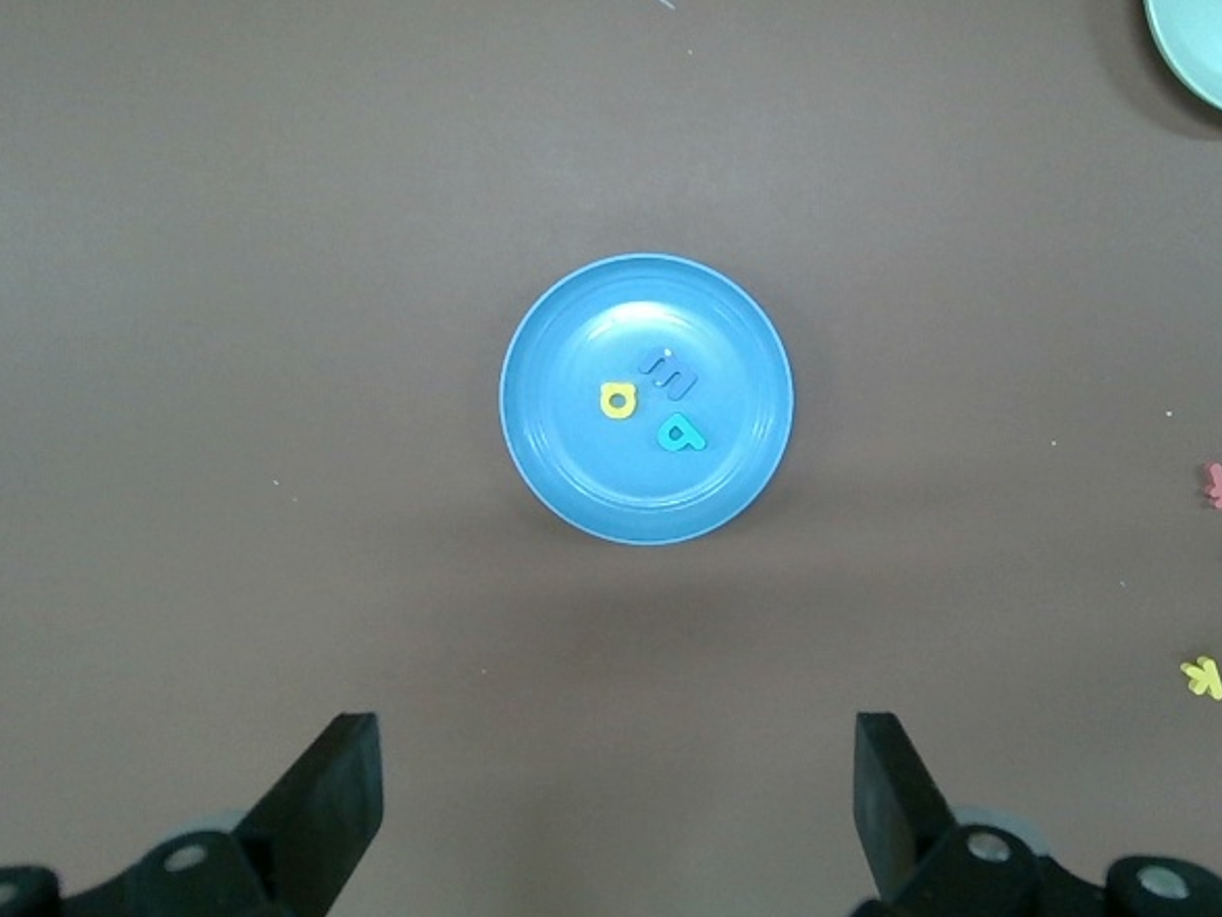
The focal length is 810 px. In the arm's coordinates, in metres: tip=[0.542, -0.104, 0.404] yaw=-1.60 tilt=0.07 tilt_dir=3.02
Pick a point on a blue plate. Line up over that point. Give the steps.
Blue plate: at (645, 387)
Where the gripper would land: (660, 425)
Error right in the image ≈ -0.011 m
Error up in the image ≈ 0.026 m
Image right, in the arm's axes = (cos(yaw), sin(yaw)) = (cos(-1.60), sin(-1.60)) = (-0.029, -1.000)
Image up, in the arm's axes = (-sin(yaw), cos(yaw)) = (1.000, -0.029)
Move = error right × image right + error up × image up = -0.011 × (-0.029, -1.000) + 0.026 × (1.000, -0.029) = (0.026, 0.010) m
Goal = tip + move = (0.542, -0.104) + (0.026, 0.010) = (0.568, -0.094) m
Distance to move = √(0.026² + 0.010²) = 0.028 m
Lined up to begin with (within 0.02 m)? 0.028 ≥ 0.02, so no
